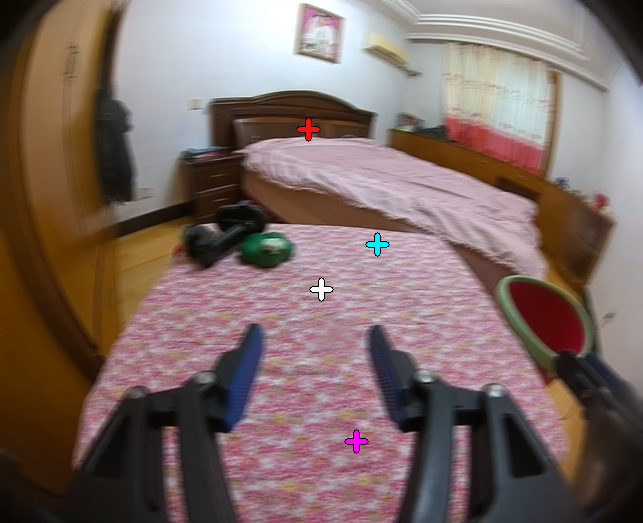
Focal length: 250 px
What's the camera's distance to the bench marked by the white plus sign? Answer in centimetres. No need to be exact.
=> 36
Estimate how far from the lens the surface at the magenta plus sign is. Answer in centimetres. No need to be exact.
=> 18
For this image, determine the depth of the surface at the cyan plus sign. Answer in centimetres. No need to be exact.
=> 50
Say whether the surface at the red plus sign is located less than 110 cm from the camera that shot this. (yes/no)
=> No
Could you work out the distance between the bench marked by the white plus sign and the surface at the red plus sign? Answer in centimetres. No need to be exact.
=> 228
